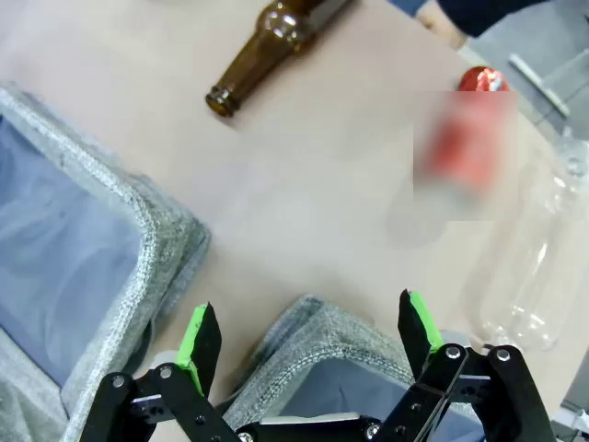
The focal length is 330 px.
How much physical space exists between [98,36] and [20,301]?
25.6cm

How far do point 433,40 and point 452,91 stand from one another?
0.201 ft

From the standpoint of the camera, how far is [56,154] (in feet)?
0.71

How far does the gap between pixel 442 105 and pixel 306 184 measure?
0.511 feet

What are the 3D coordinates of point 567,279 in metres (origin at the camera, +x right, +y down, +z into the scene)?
(0.307, 0.059, 0.284)

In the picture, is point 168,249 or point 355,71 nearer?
point 168,249

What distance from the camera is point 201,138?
252 millimetres

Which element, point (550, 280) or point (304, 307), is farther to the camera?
point (550, 280)

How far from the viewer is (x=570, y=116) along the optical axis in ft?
3.94

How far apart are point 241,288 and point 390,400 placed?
0.497 feet

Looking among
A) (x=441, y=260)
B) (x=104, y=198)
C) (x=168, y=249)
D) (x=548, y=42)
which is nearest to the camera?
(x=168, y=249)

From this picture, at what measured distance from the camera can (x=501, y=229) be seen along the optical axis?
0.28 meters

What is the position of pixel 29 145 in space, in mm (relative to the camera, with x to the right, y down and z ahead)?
(-235, -73, 225)

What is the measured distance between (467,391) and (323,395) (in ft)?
0.54

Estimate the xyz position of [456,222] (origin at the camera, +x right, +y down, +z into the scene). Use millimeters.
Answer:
(141, -4, 271)

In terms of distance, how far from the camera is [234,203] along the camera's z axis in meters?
0.25

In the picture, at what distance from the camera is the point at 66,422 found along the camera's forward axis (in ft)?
0.63

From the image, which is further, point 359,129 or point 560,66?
point 560,66

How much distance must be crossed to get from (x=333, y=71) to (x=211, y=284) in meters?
0.20

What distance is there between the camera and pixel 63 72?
0.24m

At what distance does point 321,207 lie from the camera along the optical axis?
0.26 metres

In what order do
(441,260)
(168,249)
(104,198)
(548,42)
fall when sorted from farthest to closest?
(548,42), (441,260), (104,198), (168,249)

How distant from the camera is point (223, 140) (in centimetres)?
25.4
